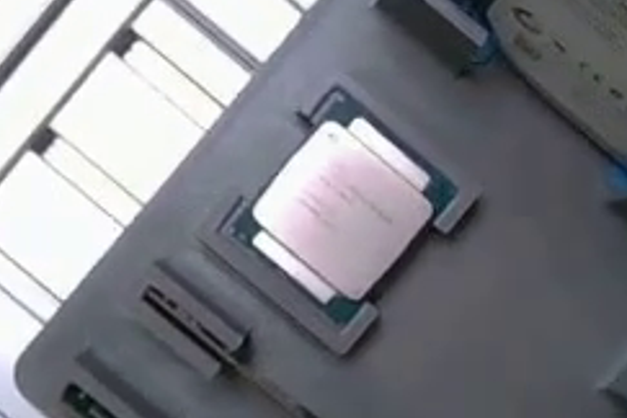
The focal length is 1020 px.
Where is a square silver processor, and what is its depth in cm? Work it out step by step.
Location: (341, 210)
Opposite edges: (287, 275), (396, 148)
Apparent size = √((396 − 287)² + (275 − 148)²) = 167 px
Real size ≈ 4.9 cm
Depth = focal length × real size / apparent size = 1020 × 4.9 / 167 = 29.9 cm
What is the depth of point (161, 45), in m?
0.318
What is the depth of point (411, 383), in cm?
31.4
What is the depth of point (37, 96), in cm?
31.9
